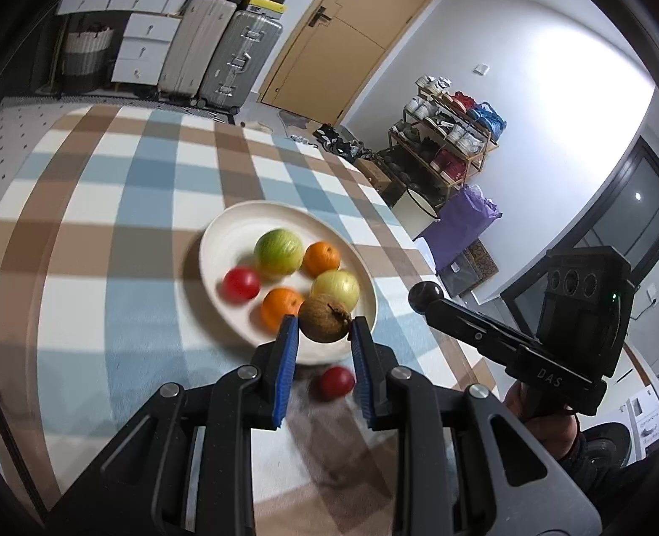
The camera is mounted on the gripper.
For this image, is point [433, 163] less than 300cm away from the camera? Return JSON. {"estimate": true}
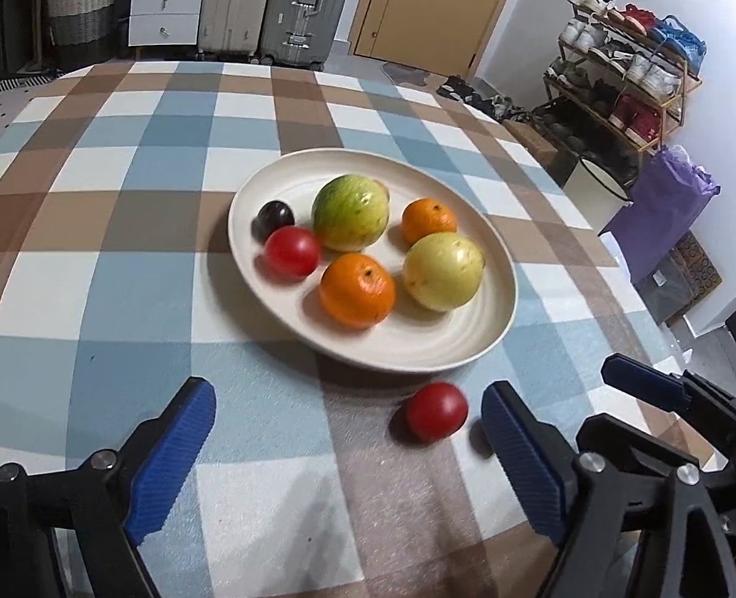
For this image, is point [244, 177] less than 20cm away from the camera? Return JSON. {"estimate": false}
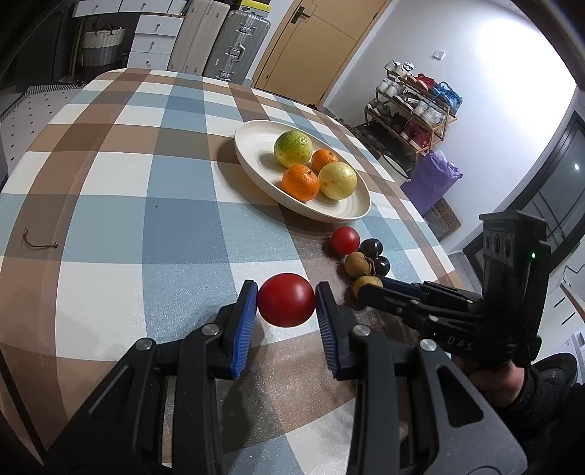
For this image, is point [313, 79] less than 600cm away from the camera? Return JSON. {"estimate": true}
